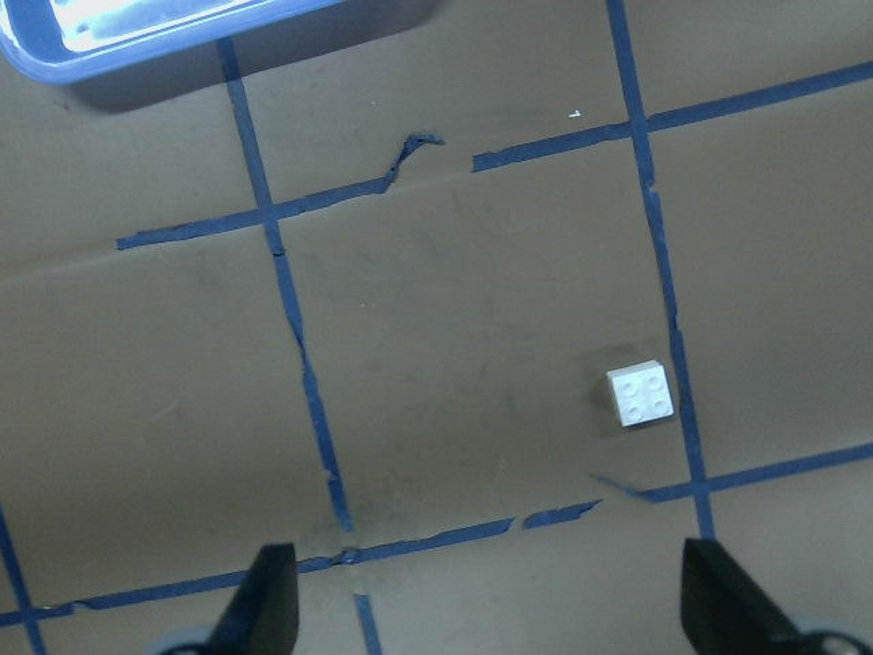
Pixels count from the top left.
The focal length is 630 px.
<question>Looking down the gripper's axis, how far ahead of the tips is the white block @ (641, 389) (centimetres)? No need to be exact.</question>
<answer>23 cm</answer>
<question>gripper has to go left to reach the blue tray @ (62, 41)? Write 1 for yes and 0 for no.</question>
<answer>1</answer>
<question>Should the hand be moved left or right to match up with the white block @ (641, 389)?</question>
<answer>right</answer>
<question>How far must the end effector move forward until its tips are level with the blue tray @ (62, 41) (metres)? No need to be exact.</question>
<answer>0.25 m</answer>
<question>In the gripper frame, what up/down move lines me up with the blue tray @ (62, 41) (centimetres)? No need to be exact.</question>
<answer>21 cm up</answer>
